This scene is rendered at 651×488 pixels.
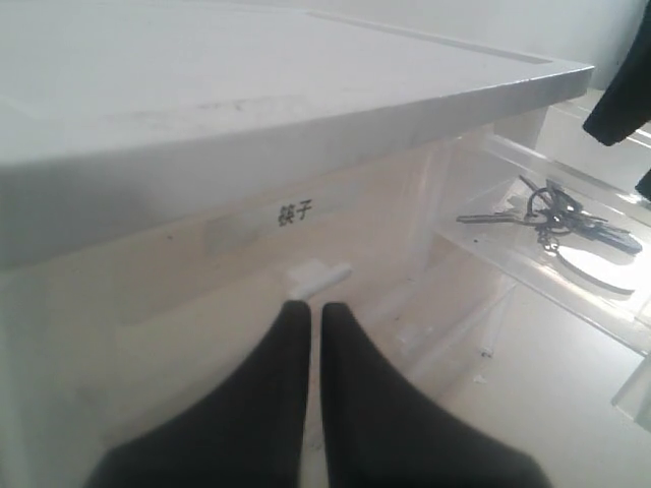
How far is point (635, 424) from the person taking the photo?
36.8cm

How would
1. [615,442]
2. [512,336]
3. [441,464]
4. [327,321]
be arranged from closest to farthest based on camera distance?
[441,464] → [327,321] → [615,442] → [512,336]

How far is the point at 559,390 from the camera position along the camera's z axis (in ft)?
1.28

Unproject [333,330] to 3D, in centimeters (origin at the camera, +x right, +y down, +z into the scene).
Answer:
(0.2, 2.2, 9.9)

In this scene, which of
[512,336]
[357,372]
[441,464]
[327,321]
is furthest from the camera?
[512,336]

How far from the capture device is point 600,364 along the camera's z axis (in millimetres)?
425

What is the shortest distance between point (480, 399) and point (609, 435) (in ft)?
0.29

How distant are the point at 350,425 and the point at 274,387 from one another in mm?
15

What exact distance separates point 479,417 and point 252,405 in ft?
1.09

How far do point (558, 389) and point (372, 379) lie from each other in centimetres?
37.3

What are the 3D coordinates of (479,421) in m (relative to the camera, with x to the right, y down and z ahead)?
(0.110, 0.141, 0.356)

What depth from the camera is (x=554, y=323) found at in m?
0.47

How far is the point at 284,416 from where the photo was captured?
67 millimetres

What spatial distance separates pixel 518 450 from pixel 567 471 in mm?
31

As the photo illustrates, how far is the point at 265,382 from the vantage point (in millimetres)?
78

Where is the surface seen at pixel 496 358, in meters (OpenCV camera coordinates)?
(0.144, 0.114, 0.418)

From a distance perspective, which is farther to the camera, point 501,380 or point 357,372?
point 501,380

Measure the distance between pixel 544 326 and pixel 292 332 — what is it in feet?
1.41

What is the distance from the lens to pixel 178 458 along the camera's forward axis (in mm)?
54

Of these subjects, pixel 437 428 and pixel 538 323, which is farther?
pixel 538 323

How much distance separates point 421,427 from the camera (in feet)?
0.21

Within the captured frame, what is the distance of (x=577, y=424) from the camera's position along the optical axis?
36.2 centimetres
